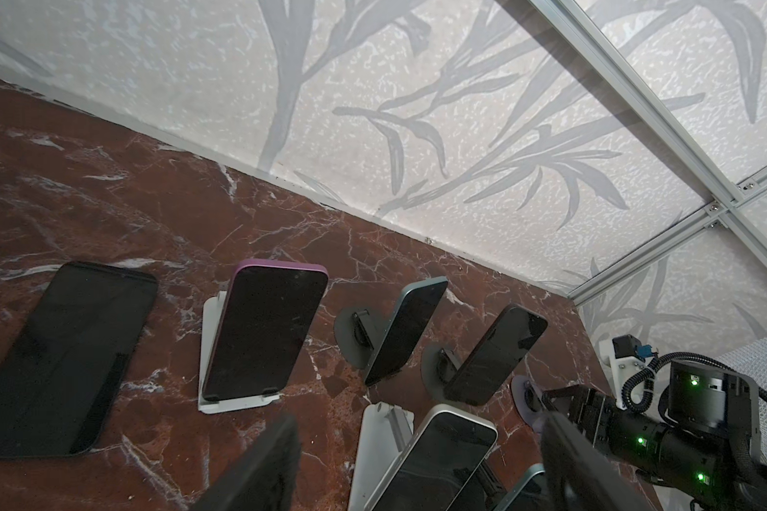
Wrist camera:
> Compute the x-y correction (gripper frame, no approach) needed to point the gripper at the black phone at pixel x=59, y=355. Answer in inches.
left 11.1, down 4.0
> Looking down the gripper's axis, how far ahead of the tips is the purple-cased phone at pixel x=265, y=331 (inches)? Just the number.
6.2
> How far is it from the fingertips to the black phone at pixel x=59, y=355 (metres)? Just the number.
0.330
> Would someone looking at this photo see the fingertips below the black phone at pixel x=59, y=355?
yes
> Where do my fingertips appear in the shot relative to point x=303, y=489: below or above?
above
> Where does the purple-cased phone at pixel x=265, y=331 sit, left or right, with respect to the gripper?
left
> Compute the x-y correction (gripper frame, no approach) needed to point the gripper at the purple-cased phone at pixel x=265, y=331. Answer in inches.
left 5.0, down 3.8
